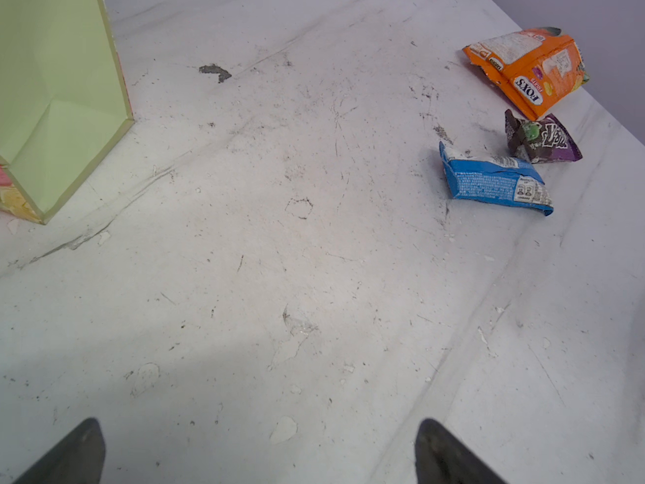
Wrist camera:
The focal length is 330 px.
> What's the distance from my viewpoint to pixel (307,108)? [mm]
About 348 millimeters
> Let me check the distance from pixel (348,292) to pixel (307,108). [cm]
About 19.2 centimeters
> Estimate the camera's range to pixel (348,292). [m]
About 0.254 meters
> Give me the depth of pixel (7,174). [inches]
About 6.1 inches
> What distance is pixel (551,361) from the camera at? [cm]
About 29.1 centimeters
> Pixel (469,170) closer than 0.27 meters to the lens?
Nope
